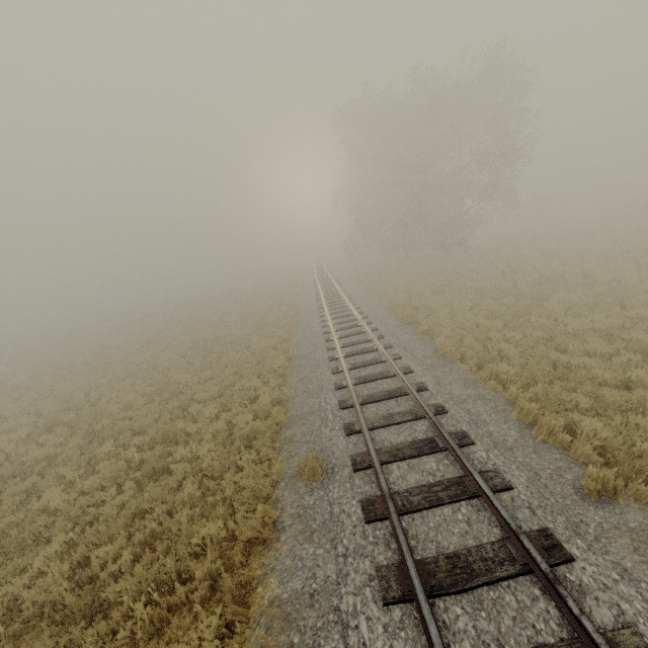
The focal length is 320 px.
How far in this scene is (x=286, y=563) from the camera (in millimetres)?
5156

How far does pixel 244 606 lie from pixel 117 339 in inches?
1166

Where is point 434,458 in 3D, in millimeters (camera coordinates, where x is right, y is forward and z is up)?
(2181, 6375, -2640)

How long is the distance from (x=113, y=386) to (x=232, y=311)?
49.9ft

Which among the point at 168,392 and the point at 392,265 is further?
the point at 392,265

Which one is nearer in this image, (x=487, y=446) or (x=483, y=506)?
(x=483, y=506)

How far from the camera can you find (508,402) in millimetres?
8133

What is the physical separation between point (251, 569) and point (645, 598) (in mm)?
5422

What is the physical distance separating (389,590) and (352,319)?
13.6 metres

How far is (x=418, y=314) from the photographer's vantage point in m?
16.9

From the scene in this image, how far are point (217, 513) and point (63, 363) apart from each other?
24.6 metres

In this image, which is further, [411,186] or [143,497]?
[411,186]

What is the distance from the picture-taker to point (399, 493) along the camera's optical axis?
18.6ft

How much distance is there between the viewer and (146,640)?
4875mm

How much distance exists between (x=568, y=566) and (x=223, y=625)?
15.5 feet

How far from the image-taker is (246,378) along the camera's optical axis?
12648mm

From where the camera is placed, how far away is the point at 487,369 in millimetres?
9961

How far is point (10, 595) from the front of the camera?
577cm

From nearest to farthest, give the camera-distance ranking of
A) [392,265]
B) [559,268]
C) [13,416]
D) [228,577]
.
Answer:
[228,577] → [13,416] → [559,268] → [392,265]

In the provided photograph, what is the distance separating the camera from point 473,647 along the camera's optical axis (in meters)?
3.54

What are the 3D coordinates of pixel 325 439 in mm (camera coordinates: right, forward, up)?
(37, 7895, -2825)

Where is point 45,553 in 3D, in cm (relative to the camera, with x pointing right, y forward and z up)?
(-536, 623, -441)

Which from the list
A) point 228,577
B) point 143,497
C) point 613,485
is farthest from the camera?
point 143,497
